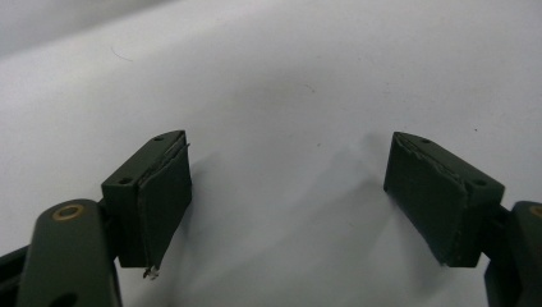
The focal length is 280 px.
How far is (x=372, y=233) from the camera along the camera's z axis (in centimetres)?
9.9

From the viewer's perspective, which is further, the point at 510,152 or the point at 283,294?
the point at 510,152

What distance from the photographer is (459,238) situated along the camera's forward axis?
0.228 feet

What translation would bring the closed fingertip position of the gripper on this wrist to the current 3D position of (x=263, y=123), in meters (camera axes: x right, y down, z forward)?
(-0.013, -0.015, 0.009)

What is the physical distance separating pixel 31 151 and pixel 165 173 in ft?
0.253

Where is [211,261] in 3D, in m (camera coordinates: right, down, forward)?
(-0.020, 0.036, 0.094)

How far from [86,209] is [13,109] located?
9.8 cm

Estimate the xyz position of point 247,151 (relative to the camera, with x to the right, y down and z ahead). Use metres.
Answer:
(-0.010, -0.001, 0.114)

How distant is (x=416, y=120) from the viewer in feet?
0.403

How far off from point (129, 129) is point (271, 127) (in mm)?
60

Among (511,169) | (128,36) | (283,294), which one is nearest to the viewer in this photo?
(283,294)

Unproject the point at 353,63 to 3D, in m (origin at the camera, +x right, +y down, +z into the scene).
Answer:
(0.041, -0.045, 0.138)

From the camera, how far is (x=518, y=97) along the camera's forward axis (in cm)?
13.1

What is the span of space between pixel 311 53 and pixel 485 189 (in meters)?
0.101

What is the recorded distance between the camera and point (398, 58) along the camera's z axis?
0.141m

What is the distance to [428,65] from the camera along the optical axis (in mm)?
139

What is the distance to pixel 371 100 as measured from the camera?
12.8 cm

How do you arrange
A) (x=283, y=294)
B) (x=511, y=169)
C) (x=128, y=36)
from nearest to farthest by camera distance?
(x=283, y=294) < (x=511, y=169) < (x=128, y=36)

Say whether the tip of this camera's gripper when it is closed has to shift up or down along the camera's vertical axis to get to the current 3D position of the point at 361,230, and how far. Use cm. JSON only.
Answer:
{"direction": "down", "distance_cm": 2.6}

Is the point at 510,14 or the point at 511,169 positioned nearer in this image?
the point at 511,169

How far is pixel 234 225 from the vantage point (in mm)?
100

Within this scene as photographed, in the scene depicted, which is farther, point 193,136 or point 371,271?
point 193,136

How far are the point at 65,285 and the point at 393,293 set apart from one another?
0.295 feet

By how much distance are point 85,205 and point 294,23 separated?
0.133 m

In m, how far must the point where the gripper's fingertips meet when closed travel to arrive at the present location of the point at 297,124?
0.017

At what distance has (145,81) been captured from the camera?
12.9 centimetres

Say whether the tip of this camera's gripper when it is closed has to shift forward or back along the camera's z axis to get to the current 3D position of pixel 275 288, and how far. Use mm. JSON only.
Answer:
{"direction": "back", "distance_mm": 21}
